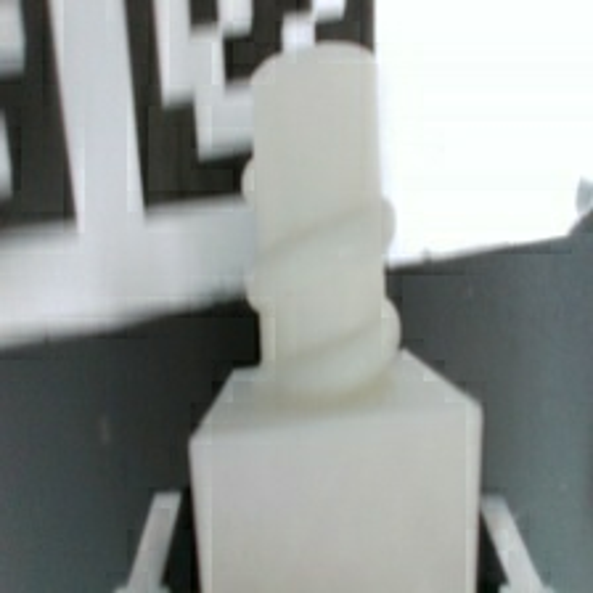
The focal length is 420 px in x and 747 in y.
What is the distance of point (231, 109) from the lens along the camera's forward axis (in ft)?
0.285

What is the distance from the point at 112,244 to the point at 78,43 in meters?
0.024

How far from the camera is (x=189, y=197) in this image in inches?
3.54

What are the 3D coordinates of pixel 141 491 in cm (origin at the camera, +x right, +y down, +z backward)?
(-3.9, 2.8, -10.3)

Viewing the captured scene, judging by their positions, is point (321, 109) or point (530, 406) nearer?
point (321, 109)

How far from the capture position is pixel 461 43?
0.086 metres

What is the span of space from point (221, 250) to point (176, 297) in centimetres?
1.2

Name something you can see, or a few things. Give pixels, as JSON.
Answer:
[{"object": "leg", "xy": [324, 398]}]

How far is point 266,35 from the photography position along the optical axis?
0.084m

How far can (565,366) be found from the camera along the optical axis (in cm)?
10.1

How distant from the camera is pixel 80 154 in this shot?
0.088 metres

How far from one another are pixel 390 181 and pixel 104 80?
6.1 centimetres

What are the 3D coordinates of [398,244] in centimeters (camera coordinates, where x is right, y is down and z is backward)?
(2.2, -0.6, -9.4)

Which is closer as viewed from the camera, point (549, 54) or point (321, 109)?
point (321, 109)

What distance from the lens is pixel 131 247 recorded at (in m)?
0.092

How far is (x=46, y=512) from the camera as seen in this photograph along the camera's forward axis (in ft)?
0.340

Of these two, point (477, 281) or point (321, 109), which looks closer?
point (321, 109)

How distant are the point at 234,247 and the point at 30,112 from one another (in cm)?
4.4
